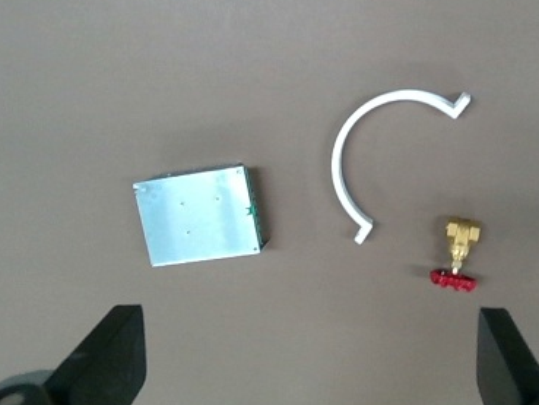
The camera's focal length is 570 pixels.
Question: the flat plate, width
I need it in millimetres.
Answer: 134 millimeters

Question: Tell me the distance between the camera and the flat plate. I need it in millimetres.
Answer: 625 millimeters

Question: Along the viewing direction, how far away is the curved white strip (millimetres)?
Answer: 619 millimeters

